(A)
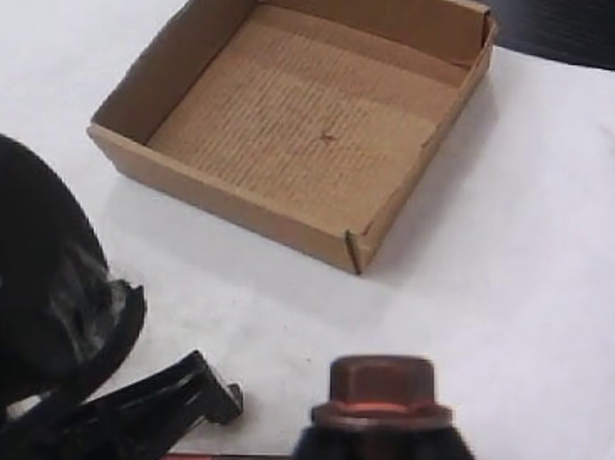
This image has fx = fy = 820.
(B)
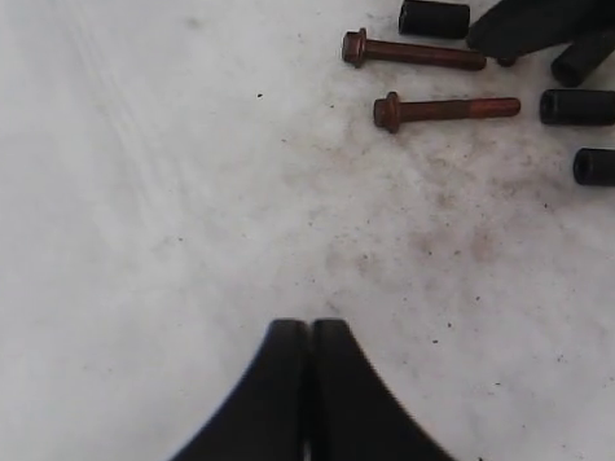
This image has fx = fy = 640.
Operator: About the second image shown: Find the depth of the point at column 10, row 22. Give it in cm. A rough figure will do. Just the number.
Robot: 32
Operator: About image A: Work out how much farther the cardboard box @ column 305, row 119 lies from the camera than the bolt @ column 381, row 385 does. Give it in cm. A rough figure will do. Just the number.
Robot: 34
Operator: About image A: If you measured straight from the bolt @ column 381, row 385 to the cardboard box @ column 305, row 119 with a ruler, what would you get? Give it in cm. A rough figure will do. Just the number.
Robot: 35
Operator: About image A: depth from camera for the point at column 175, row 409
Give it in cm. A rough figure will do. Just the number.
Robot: 27
